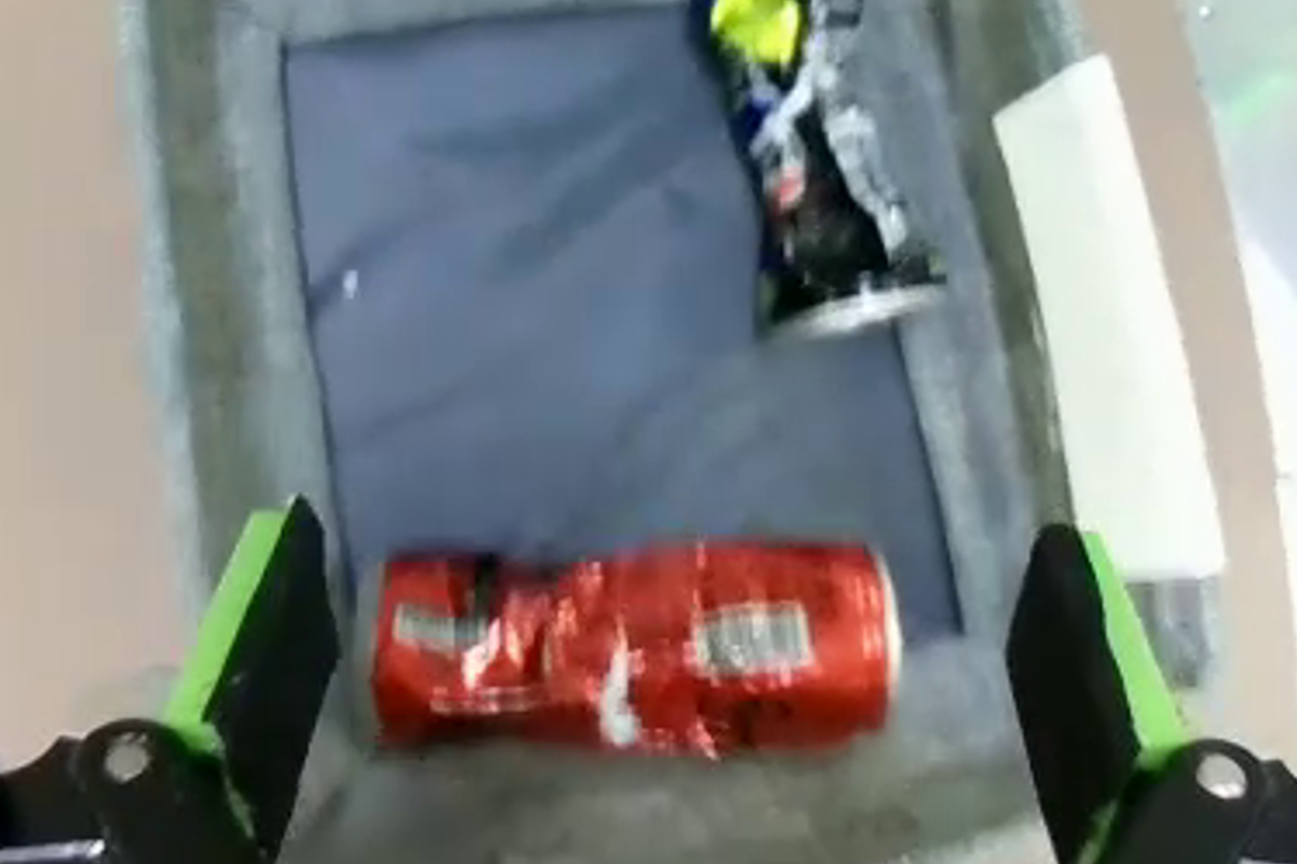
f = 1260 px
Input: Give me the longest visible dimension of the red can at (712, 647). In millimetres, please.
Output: around 123 mm
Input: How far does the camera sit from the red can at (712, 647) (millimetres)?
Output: around 280 mm
